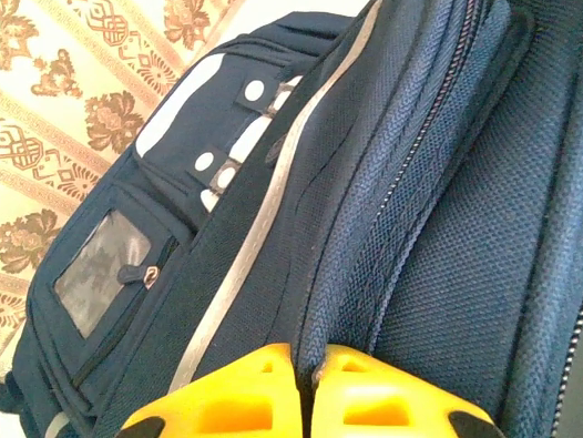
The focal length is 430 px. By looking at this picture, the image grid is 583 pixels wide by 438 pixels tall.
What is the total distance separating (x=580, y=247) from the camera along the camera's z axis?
0.08m

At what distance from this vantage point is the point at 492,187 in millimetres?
88

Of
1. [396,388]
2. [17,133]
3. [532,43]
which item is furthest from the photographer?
[17,133]

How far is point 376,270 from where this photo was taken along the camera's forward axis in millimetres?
94

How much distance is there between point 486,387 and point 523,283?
2.0 cm

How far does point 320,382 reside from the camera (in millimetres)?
74

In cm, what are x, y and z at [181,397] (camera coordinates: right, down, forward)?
(-1.8, 2.8, 7.0)

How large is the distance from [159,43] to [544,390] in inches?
18.40

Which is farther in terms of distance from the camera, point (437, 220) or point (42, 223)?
point (42, 223)

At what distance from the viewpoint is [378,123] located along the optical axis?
0.09 m

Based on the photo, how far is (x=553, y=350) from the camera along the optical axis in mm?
75

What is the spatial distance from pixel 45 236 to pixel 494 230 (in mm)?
441

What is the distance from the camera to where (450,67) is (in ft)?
0.30

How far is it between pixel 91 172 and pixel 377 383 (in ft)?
1.42

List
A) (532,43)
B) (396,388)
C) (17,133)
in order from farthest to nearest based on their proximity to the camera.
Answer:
(17,133)
(532,43)
(396,388)

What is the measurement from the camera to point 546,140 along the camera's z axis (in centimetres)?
8.4

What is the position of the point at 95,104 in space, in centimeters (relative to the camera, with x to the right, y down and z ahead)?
(-19.0, -11.1, 41.6)

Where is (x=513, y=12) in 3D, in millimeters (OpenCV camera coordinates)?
(51, -48, 97)

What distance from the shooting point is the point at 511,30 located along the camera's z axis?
9.5cm

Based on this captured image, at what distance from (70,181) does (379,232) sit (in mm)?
410

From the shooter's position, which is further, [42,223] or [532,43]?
[42,223]
